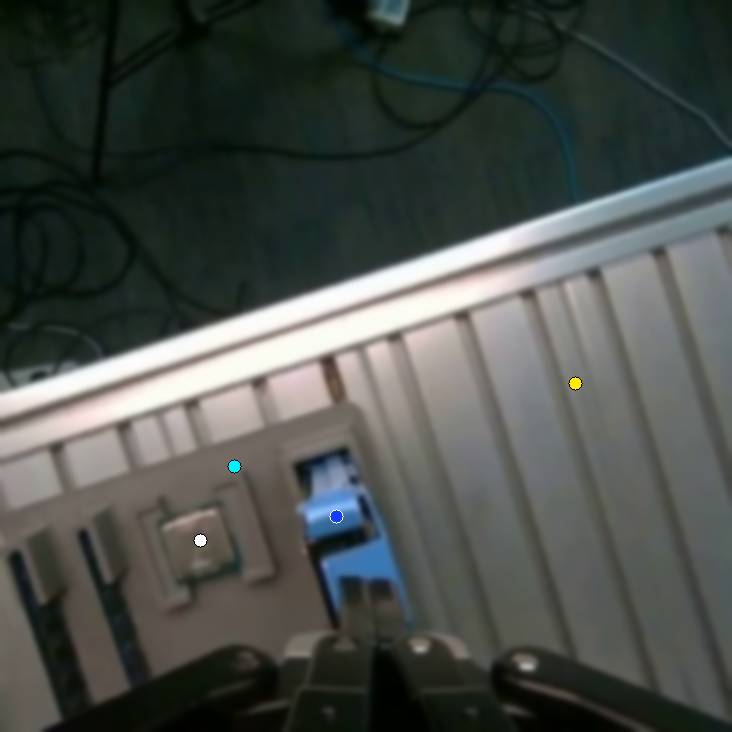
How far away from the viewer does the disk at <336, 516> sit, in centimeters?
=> 17.5 cm
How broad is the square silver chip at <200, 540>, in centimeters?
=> 3.4 cm
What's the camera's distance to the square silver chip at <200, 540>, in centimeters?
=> 31.8 cm
